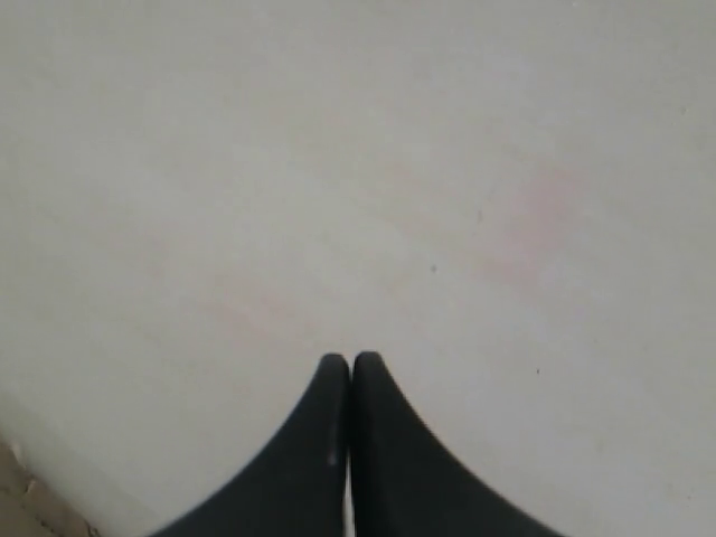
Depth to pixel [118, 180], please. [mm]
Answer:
Approx. 380 millimeters
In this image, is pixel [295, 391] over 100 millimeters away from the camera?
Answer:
Yep
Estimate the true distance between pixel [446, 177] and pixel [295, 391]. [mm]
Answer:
Approx. 180 millimeters
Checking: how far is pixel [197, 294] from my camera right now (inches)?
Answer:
Approx. 13.8 inches
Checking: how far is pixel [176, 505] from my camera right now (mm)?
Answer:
Approx. 303 millimeters
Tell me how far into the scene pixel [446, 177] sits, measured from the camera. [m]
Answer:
Approx. 0.392 meters
